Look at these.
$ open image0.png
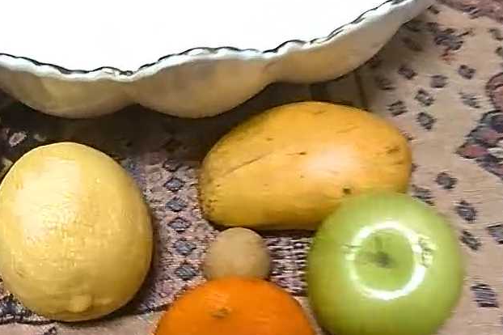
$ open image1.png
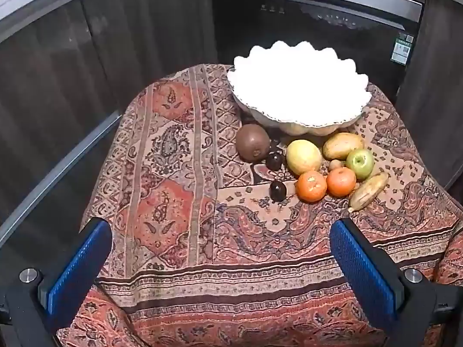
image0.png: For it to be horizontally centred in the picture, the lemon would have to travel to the right.
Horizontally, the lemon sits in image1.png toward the right.
